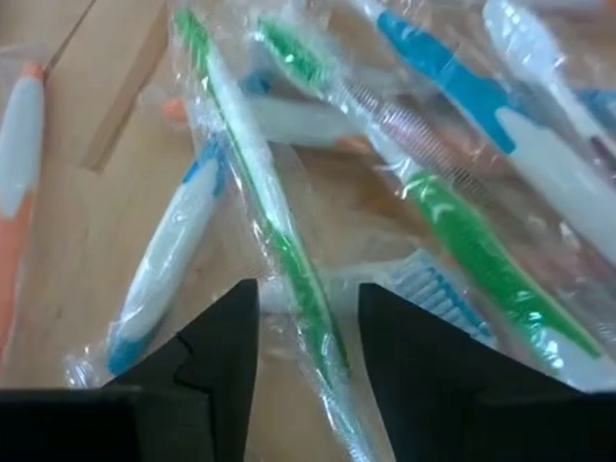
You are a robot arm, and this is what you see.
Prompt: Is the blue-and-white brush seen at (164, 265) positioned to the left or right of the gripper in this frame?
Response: The side of the gripper that the blue-and-white brush seen at (164, 265) is on is the left.

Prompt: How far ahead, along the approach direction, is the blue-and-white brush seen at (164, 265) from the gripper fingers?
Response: Along the gripper's pointing direction, the blue-and-white brush seen at (164, 265) lies ahead of the fingertips by 2.0 cm.

